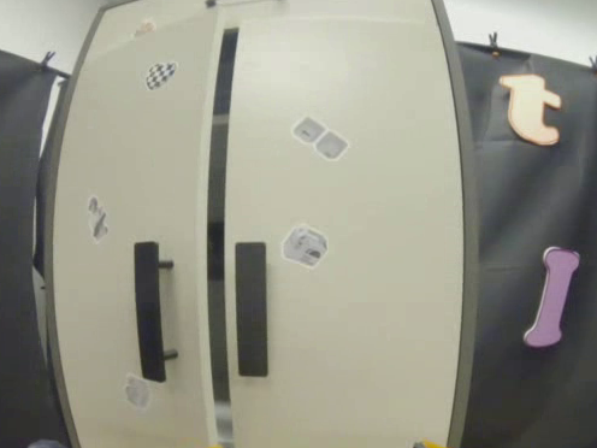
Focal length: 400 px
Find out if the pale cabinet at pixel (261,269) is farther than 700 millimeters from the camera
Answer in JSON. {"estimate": false}
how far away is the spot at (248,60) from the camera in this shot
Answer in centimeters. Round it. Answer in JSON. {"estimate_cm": 36}
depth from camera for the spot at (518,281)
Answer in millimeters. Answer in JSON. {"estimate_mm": 811}
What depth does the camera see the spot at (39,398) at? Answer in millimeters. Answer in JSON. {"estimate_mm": 842}
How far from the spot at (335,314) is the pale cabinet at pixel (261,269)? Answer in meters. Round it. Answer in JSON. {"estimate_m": 0.08}
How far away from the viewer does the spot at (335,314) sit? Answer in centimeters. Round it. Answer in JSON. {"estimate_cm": 32}
